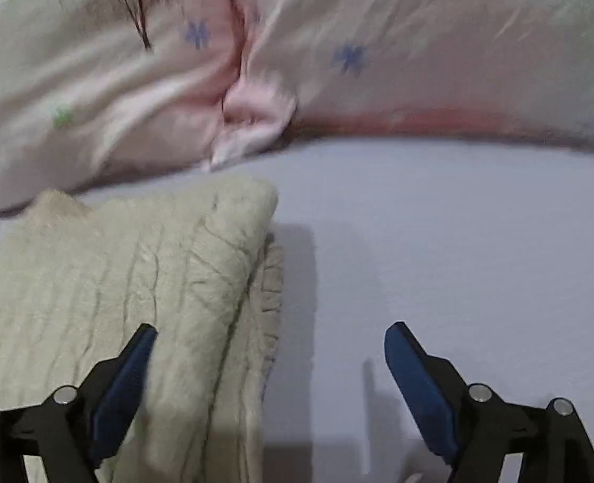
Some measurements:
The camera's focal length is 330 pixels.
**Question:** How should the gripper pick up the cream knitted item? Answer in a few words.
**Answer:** Gently pinch a fold and lift.

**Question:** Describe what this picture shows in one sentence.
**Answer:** A robot gripper with two dark fingers is over a pale surface, with a folded cream knitted item on the left and pinkish patterned fabric behind it.

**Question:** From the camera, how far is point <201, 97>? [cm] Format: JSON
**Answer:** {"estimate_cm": 22.7}

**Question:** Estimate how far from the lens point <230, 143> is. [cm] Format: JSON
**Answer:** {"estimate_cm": 24.1}

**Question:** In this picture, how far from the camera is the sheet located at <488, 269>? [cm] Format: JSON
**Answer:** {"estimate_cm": 17.2}

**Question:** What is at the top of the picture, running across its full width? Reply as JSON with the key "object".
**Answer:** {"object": "patterned fabric"}

